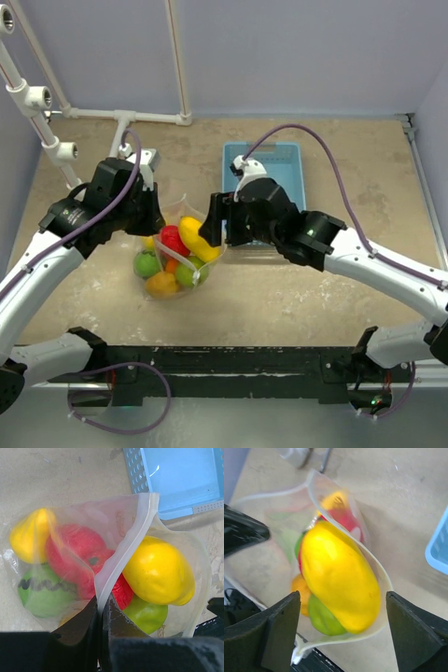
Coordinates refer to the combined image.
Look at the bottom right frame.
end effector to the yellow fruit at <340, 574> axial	0.034 m
